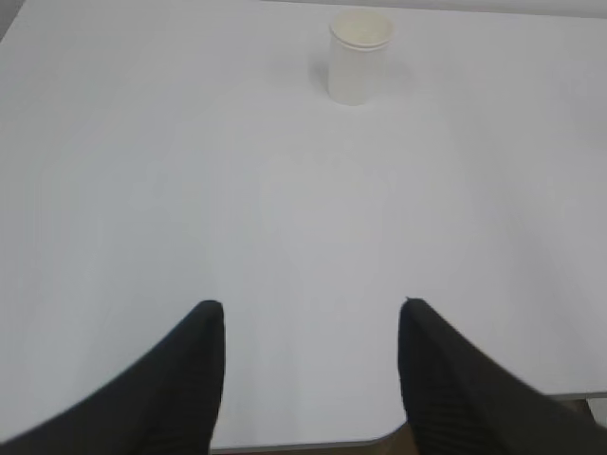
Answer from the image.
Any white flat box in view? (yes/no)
No
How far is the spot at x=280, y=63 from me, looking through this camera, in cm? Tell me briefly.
Depth: 58.6 centimetres.
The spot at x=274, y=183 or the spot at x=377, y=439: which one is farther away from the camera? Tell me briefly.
Farther: the spot at x=274, y=183
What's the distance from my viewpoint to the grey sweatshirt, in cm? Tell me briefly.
I can't spot any grey sweatshirt.
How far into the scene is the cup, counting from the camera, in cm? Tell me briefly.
The depth is 49.0 centimetres.
